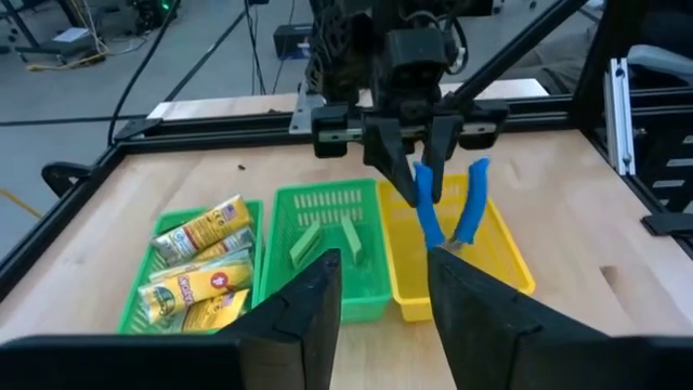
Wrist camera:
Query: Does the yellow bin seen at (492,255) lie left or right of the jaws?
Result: Right
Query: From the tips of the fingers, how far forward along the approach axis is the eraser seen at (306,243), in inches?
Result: Approximately 9.5 in
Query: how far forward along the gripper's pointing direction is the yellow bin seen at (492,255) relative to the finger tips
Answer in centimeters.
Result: Approximately 20.9 cm
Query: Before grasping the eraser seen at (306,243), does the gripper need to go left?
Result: Yes
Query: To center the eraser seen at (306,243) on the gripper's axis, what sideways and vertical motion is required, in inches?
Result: 2.2 in left and 4.7 in down
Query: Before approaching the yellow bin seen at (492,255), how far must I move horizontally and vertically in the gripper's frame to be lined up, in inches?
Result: 5.1 in right and 4.5 in down
